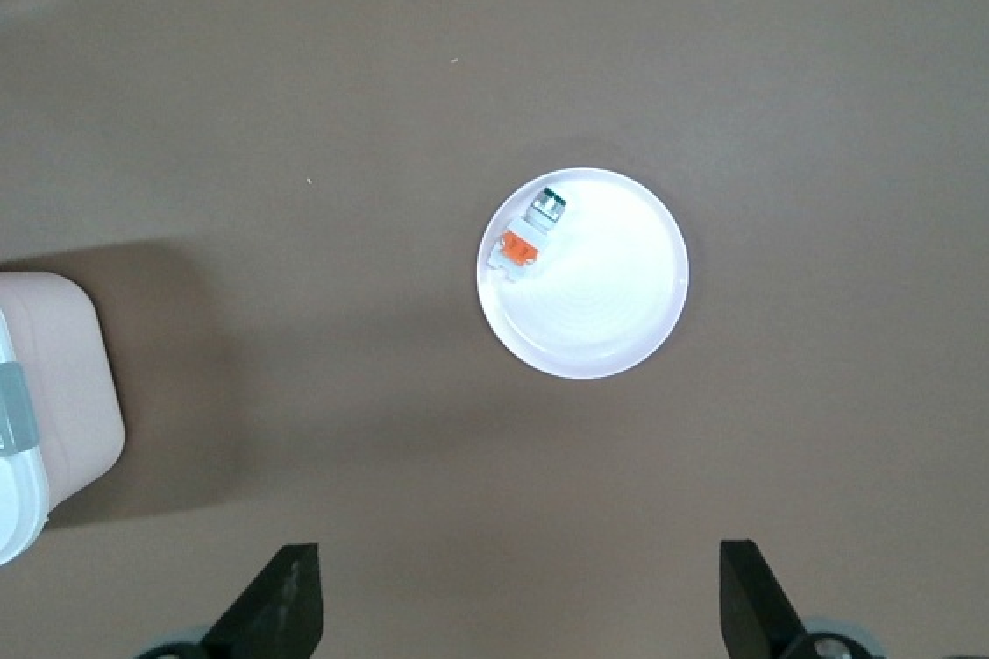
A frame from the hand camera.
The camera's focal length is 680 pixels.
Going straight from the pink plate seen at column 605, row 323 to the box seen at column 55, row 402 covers 456 millimeters.
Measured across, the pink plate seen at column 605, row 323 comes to 188 millimeters.
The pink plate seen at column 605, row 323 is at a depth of 613 millimeters.
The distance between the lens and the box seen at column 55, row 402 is 539 millimeters.
